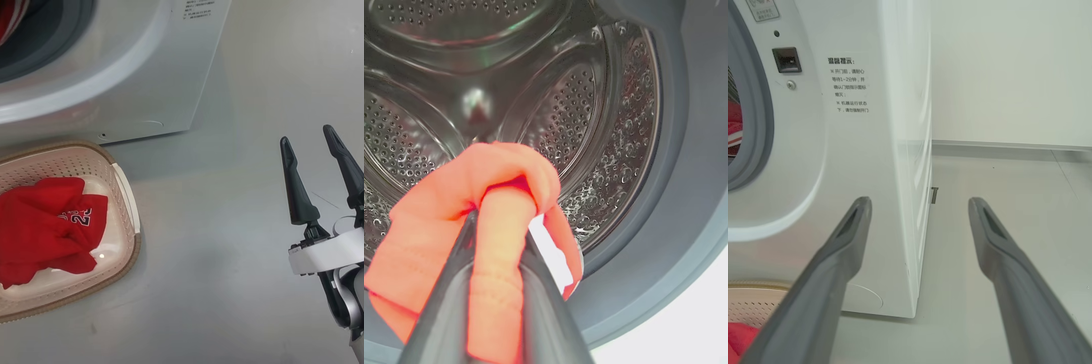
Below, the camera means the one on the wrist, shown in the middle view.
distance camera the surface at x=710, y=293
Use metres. about 0.185 metres
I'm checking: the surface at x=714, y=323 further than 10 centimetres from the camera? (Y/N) Y
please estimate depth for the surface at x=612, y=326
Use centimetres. about 17.4 centimetres
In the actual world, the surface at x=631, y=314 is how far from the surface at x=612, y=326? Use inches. about 0.6 inches
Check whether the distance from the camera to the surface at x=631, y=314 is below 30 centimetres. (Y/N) Y
